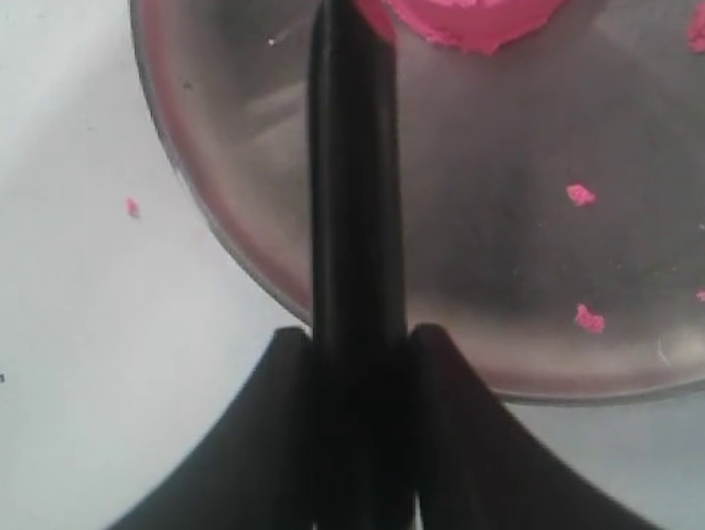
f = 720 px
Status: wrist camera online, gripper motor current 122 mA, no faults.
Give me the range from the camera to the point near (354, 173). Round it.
0.10m
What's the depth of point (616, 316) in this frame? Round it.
0.22m
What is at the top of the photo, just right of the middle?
It is a lump of soft-looking, bright material, like modelling dough, with a rough lower edge.
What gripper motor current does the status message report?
The reported gripper motor current is 122 mA.
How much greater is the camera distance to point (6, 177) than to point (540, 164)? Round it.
0.05m
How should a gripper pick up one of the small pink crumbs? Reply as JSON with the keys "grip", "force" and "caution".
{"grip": "pinch it gently from two sides with the fingertips", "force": "very light", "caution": "it looks soft and may squash, break apart or stick to the fingers"}
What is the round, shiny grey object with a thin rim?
It looks like a metal plate or shallow dish.
